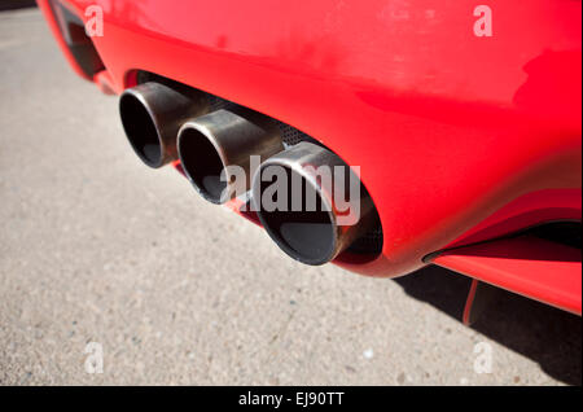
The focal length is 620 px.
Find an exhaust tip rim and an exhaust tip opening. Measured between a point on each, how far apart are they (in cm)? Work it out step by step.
Exhaust tip rim: pixel (281, 237), depth ≈ 52.6 cm
Exhaust tip opening: pixel (299, 223), depth ≈ 52.8 cm
Gap across the image ≈ 2.0 cm
Depth gap = 52.8 − 52.6 = 0.2 cm
Straight-line distance = √(gap across the image² + depth gap²) = √(2.0² + 0.2²) = 2.0 cm
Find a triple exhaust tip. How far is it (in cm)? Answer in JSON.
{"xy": [233, 170], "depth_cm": 54.1}
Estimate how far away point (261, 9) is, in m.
0.479
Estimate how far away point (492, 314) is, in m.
0.659
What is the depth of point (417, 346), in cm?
62.4
